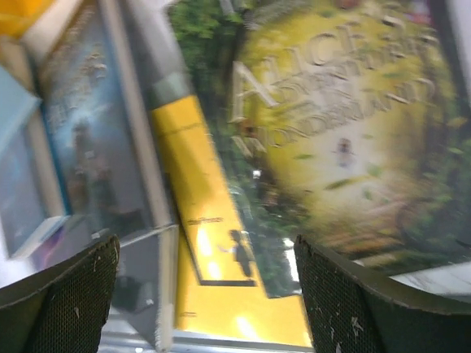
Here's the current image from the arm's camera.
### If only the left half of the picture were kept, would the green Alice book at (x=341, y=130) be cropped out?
Yes.

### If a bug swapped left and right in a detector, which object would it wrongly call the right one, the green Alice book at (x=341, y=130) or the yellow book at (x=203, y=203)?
The yellow book.

